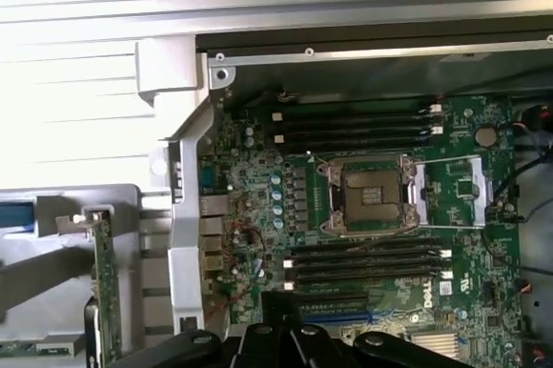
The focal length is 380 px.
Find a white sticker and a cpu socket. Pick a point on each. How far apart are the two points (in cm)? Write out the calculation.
White sticker: pixel (445, 290), depth ≈ 36.4 cm
Cpu socket: pixel (367, 185), depth ≈ 35.7 cm
Difference across the image ≈ 12.9 cm
Depth difference = 36.4 - 35.7 = 0.7 cm
Distance = √(difference across the image² + depth difference²) = √(12.9² + 0.7²) = 12.9 cm
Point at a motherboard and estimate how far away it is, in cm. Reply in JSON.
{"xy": [358, 208], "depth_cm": 35.8}
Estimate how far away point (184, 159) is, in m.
0.225
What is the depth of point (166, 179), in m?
0.225
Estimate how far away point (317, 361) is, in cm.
9.2
